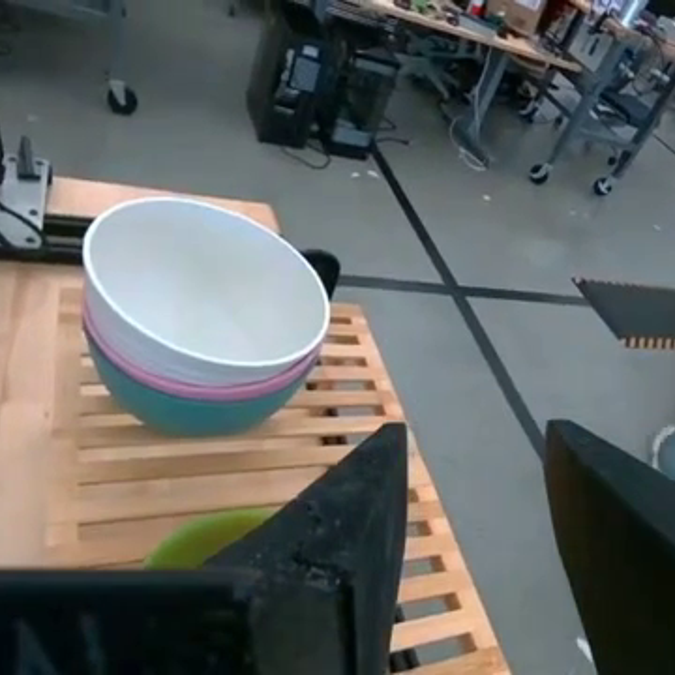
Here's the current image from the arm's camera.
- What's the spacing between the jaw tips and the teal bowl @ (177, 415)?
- The Euclidean distance from the gripper fingertips to the teal bowl @ (177, 415) is 11.4 in.
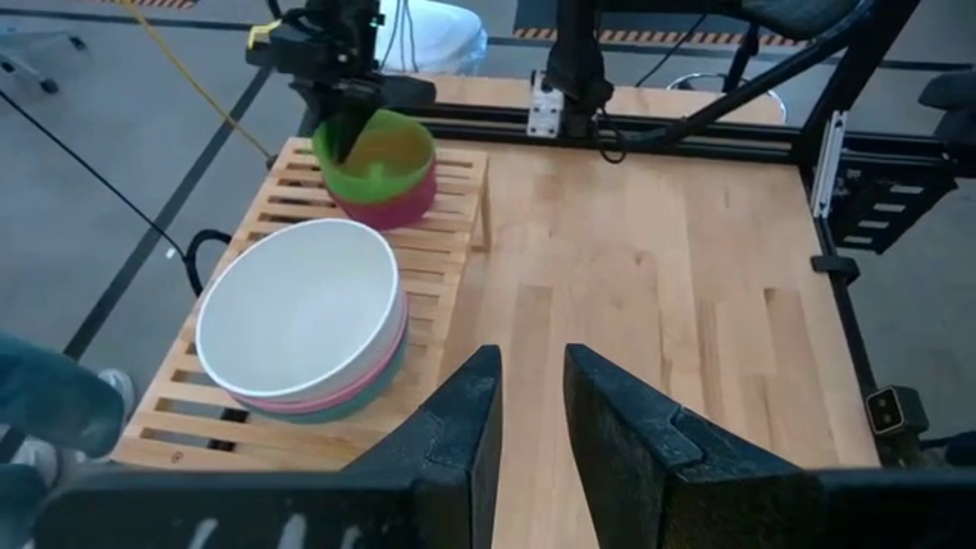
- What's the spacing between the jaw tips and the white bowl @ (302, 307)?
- The Euclidean distance from the gripper fingertips to the white bowl @ (302, 307) is 13.4 in.
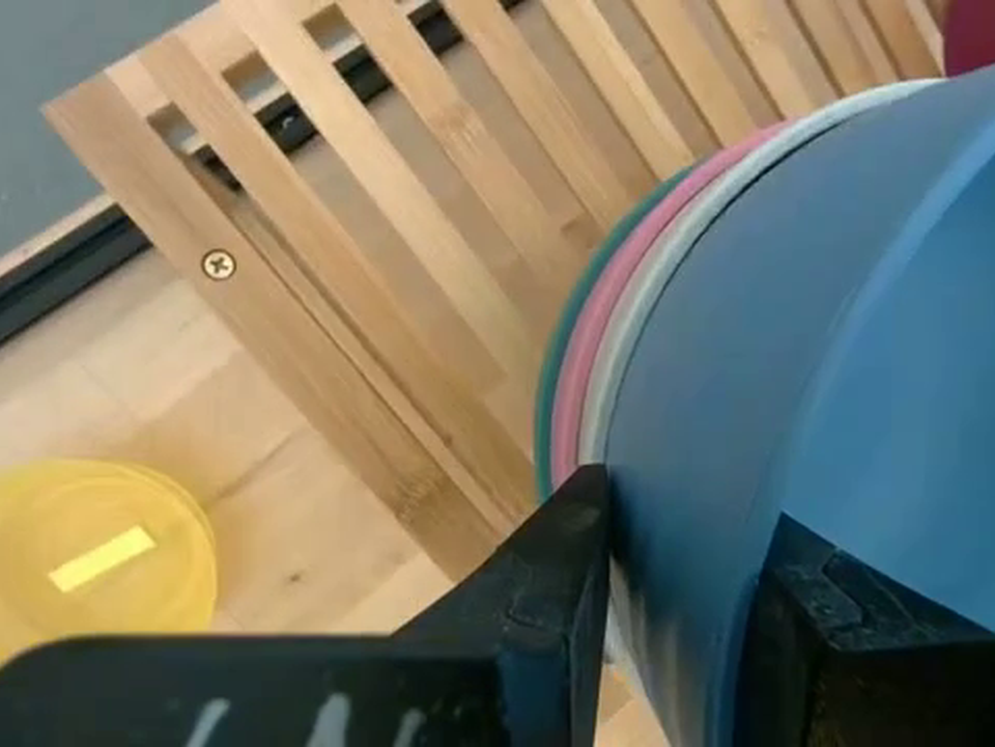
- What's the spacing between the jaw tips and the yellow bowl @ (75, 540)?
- The Euclidean distance from the gripper fingertips to the yellow bowl @ (75, 540) is 13.8 in.
